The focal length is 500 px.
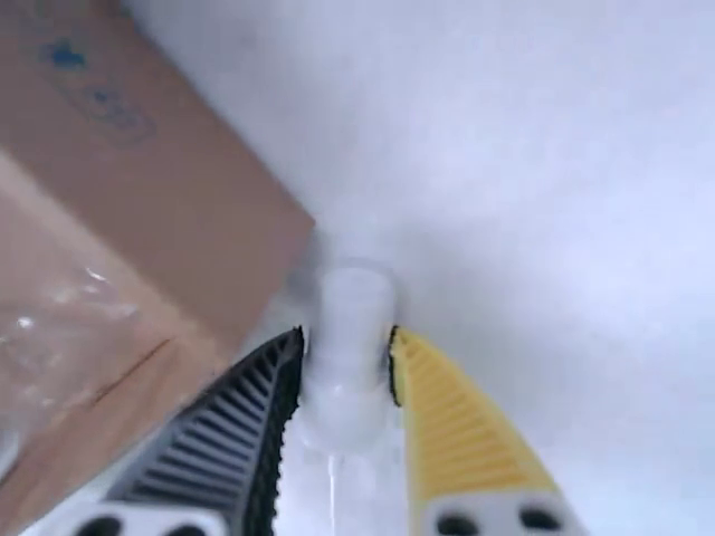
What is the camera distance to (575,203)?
0.111m

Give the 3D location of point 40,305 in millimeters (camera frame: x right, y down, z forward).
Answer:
(-93, 11, 149)

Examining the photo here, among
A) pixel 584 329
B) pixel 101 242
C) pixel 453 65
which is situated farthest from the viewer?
pixel 584 329

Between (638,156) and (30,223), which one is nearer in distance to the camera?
(638,156)

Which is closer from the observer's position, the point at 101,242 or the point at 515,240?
the point at 101,242

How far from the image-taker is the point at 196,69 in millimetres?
113

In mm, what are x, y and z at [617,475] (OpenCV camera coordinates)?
(73, 58, 143)

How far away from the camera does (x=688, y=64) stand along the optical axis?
96 mm

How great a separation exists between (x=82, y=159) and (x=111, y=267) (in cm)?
1.7

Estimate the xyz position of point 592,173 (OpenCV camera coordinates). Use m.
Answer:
(0.050, -0.020, 0.108)

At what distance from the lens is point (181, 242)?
0.258ft

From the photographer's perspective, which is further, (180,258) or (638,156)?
(638,156)

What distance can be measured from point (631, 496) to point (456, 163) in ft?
0.363

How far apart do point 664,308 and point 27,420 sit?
7.63 inches

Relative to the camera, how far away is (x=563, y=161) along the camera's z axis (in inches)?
4.26

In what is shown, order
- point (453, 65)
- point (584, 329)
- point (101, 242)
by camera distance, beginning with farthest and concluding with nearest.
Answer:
point (584, 329) > point (453, 65) > point (101, 242)

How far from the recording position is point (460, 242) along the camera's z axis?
0.120m

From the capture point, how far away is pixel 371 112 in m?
0.110

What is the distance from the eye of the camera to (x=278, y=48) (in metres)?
0.108

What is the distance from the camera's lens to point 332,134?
0.114 m

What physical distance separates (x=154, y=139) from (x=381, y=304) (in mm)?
62

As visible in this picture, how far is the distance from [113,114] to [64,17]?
0.022m

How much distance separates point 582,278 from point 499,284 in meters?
0.019
